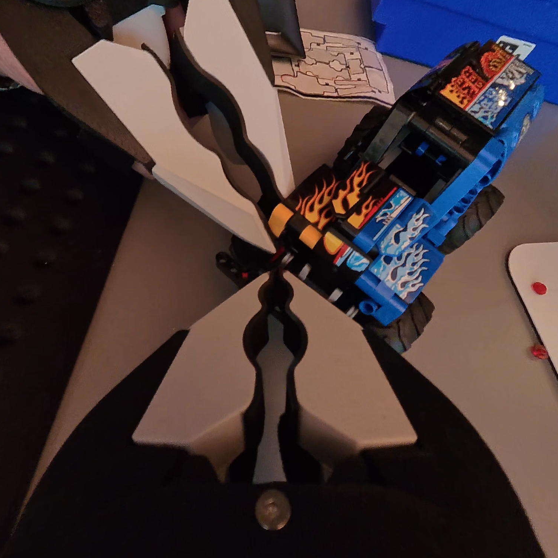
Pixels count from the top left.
depth check: the truck at (422, 215) vs the printed sheet at (337, 68), which is farther
The printed sheet
camera to the spot at pixel (246, 93) distance pls
I need it in centimetres.
13.4 centimeters
Work out how far the spot at pixel (204, 447) is from the camera's viewpoint. I need it in centimetres.
6.1 centimeters
How far from the truck at (422, 215) is the spot at pixel (42, 34), in centimetres?
15.7 centimeters
Distance of the spot at pixel (180, 212) from the lens, in centimetres?
21.7 centimeters
Tell me the distance between the spot at pixel (550, 494) and the blue bin at (499, 2). I need it in centimetres.
41.2 centimeters
The blue bin at (499, 2) is how far from the camera, in centimetres?
30.3 centimeters
How far back from the lens is the spot at pixel (161, 37), in centimetres?
13.9 centimeters
